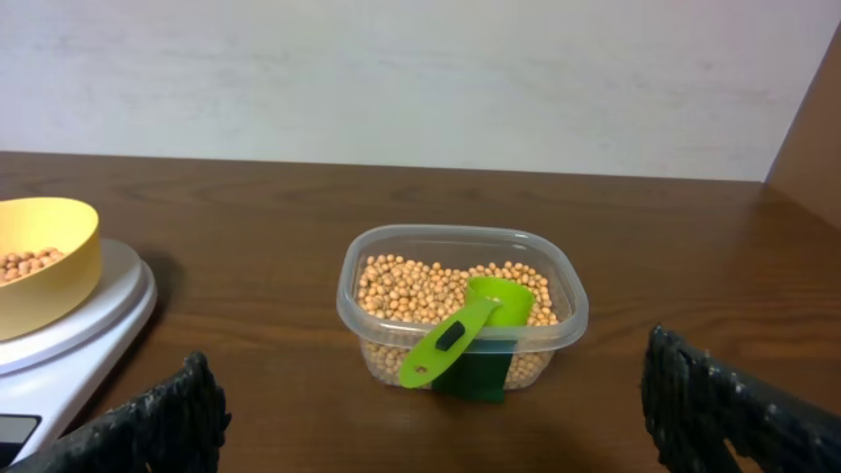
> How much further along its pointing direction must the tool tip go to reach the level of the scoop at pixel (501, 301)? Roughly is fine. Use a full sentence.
Depth-wise, along the approach, the scoop at pixel (501, 301) lies in front of the fingers by 17cm.
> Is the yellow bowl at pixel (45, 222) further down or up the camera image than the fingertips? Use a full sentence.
The yellow bowl at pixel (45, 222) is further up in the camera image.
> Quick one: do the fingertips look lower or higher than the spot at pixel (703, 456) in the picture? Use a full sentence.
In the picture, the fingertips appear higher than the spot at pixel (703, 456).
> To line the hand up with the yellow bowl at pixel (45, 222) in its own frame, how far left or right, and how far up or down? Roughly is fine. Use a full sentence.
In the end effector's frame, pointing the fingers straight at the yellow bowl at pixel (45, 222) calls for a shift of 28cm left and 5cm down.
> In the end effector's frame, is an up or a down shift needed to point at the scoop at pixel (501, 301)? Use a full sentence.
For pointing at the scoop at pixel (501, 301), the required vertical shift in the end effector's frame is down.
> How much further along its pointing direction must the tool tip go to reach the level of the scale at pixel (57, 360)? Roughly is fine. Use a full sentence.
Depth-wise, along the approach, the scale at pixel (57, 360) lies in front of the fingers by 14cm.
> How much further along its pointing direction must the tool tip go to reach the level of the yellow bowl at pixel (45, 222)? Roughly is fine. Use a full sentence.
Depth-wise, along the approach, the yellow bowl at pixel (45, 222) lies in front of the fingers by 22cm.
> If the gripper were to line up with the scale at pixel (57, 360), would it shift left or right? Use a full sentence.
From the hand's current position, the scale at pixel (57, 360) is to the left.
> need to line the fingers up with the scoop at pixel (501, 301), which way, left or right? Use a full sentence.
Compared with the jaws, the scoop at pixel (501, 301) is off to the right.
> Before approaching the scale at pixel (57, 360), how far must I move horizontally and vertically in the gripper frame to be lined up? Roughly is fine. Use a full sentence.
In the gripper's frame, pointing the fingers straight at the scale at pixel (57, 360) calls for a shift of 23cm left and 11cm down.
